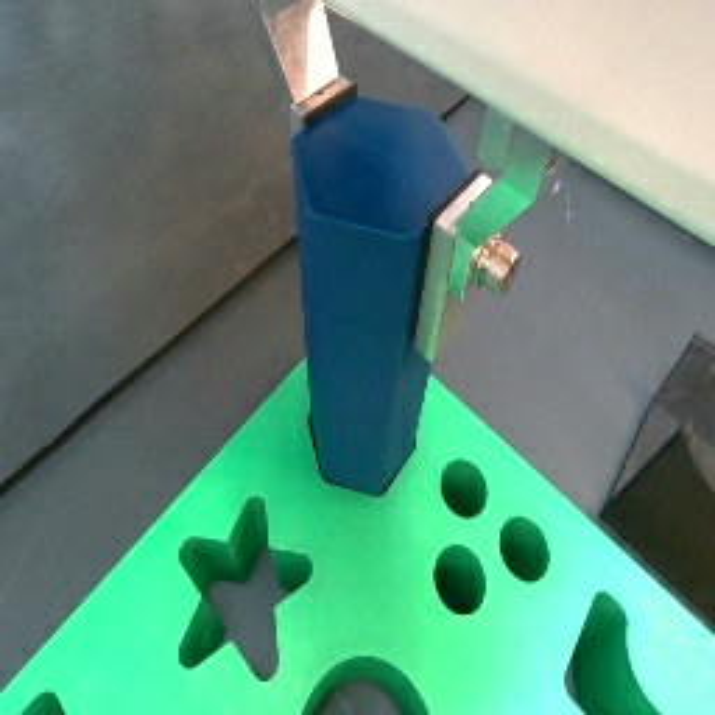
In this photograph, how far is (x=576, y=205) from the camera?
376 mm

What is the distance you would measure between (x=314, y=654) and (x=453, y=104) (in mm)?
403

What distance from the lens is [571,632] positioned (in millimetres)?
175

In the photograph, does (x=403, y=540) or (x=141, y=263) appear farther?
(x=141, y=263)

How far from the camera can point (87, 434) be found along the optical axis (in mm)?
263

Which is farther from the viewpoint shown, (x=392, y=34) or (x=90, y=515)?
(x=90, y=515)

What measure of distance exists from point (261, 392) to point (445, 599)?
143 millimetres

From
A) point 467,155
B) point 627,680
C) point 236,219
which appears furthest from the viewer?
point 467,155

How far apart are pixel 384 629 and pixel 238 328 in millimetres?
186

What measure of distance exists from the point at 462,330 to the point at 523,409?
5.8 cm

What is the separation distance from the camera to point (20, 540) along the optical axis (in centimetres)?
23.4

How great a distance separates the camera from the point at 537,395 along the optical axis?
286 millimetres

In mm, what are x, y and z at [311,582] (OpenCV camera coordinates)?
(-16, 69, 181)

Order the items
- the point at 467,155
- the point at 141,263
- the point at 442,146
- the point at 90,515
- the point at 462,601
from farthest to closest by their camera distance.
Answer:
the point at 467,155 → the point at 141,263 → the point at 90,515 → the point at 462,601 → the point at 442,146

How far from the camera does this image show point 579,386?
0.949 ft

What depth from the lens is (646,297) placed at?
329mm

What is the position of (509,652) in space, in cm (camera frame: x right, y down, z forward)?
(6.3, 8.6, 17.1)

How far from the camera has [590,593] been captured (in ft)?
0.597

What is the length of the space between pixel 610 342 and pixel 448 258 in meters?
0.250

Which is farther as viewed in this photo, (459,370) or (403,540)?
(459,370)

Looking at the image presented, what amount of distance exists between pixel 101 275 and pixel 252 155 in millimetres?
120

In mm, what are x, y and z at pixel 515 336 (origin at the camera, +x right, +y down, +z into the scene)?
(117, -13, 307)

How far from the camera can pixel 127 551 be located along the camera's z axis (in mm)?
233
